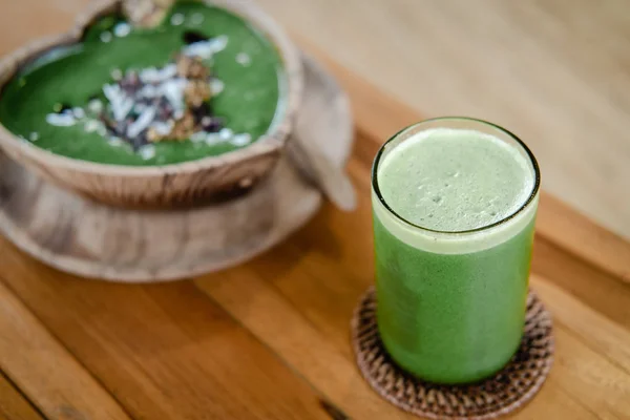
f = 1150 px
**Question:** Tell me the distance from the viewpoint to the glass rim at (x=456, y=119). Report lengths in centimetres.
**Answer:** 53.7 centimetres.

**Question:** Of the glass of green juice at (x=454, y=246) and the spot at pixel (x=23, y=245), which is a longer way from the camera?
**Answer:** The spot at pixel (x=23, y=245).

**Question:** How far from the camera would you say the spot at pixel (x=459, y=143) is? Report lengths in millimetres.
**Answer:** 536 millimetres.

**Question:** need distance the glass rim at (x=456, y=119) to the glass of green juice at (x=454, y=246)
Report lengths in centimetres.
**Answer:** 7.0 centimetres.

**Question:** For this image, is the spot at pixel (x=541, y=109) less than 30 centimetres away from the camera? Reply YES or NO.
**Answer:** NO.

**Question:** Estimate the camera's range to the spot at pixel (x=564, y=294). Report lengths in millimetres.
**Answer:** 594 millimetres.

